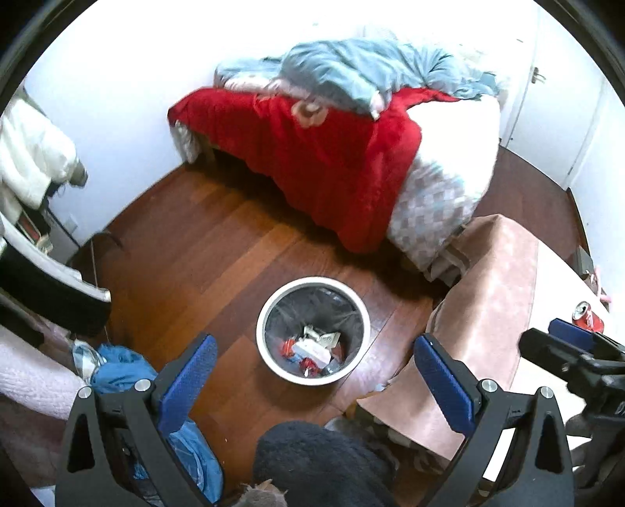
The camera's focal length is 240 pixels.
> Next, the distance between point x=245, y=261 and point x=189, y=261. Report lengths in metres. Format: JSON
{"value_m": 0.264}
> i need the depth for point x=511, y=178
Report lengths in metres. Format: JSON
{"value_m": 1.317}
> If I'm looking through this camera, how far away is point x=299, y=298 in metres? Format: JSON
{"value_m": 0.589}
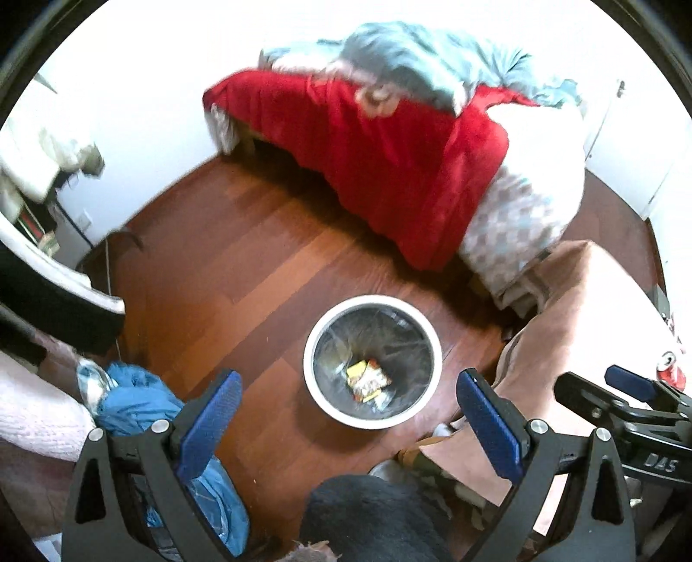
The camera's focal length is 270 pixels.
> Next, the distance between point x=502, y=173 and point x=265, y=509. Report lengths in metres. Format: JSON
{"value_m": 0.988}
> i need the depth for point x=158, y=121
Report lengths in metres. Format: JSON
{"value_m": 0.808}
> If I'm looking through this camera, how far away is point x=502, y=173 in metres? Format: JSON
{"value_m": 0.459}
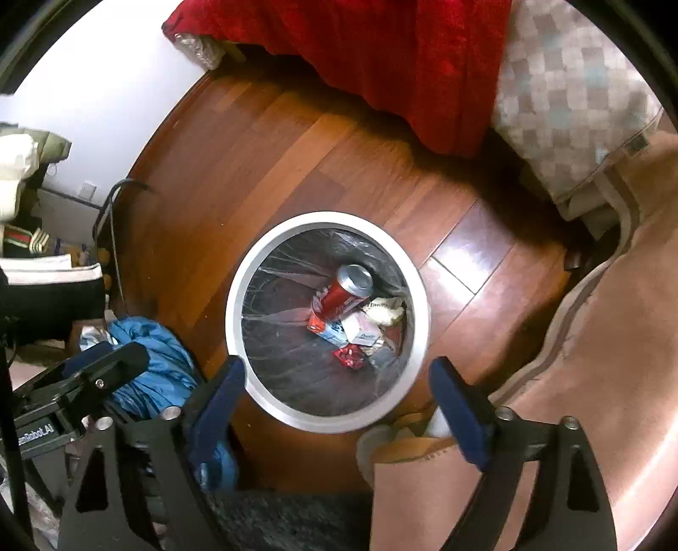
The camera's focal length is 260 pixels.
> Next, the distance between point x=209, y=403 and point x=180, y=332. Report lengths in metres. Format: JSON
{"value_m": 0.768}
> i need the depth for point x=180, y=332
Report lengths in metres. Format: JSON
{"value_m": 0.705}
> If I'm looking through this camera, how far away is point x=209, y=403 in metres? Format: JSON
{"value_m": 0.083}
